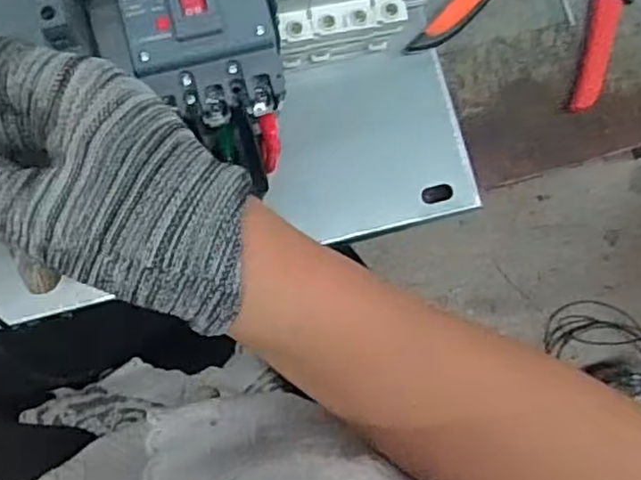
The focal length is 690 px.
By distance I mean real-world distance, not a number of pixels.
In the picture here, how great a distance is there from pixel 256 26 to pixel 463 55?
16.0 centimetres

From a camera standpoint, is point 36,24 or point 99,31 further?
point 99,31

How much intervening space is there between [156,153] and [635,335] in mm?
1064

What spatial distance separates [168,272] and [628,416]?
21.2cm

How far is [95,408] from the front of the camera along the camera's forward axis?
388 mm

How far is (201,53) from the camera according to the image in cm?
34.5

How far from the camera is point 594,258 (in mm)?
1207

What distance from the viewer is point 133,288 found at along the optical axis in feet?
0.697

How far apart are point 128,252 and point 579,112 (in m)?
0.339

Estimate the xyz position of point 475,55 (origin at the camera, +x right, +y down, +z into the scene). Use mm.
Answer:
(98, -120, 447)

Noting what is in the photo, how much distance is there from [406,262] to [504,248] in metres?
0.173

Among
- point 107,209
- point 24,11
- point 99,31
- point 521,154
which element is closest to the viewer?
point 107,209

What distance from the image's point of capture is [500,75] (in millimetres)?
447

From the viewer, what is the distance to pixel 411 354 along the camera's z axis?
0.254 metres

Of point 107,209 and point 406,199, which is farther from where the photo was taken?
point 406,199

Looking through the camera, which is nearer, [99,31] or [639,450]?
[639,450]

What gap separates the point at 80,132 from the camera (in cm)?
21.2

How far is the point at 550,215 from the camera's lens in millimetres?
1198

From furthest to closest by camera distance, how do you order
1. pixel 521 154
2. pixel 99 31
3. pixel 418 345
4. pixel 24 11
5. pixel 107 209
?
pixel 521 154 > pixel 99 31 > pixel 24 11 > pixel 418 345 > pixel 107 209

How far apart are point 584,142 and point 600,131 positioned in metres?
0.013

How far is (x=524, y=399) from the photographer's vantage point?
0.291 meters

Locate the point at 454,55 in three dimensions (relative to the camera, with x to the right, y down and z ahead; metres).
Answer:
(0.085, -0.120, 0.446)

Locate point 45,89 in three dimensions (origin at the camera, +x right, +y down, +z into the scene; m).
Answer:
(-0.089, -0.049, 0.213)
